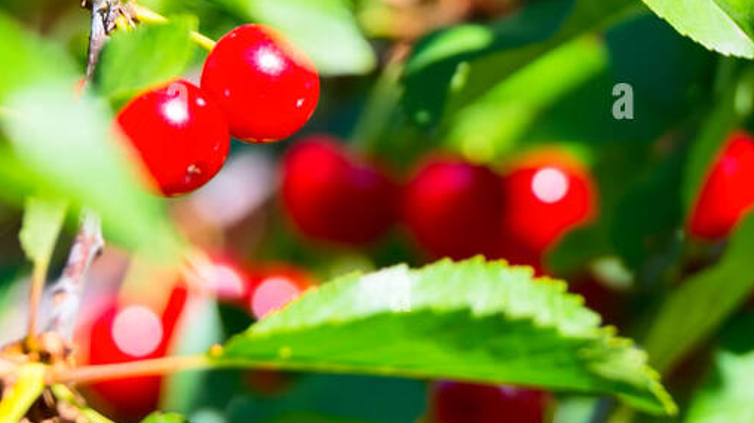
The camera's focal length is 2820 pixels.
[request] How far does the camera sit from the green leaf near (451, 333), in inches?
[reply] 13.7 inches
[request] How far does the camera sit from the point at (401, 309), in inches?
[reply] 13.9 inches
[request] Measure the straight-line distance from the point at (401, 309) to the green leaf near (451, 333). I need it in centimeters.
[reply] 0.8 centimeters
